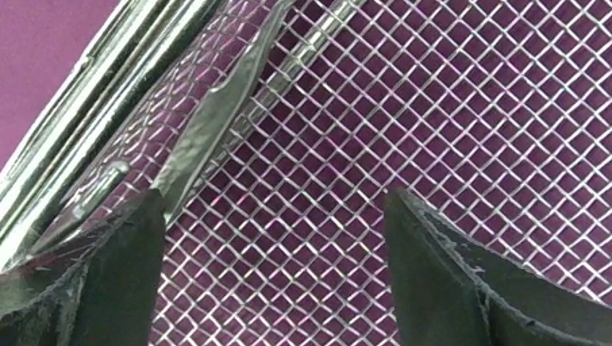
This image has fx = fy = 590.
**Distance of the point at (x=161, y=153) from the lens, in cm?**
Somewhere near 15.5cm.

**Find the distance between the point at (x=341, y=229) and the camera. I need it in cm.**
The camera is 16.1cm from the point at (x=341, y=229).

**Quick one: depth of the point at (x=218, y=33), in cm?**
The camera is 14.4cm from the point at (x=218, y=33).

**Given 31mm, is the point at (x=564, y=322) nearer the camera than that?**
no

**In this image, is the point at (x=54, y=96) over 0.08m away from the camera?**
yes

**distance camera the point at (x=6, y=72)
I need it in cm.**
15.8cm.

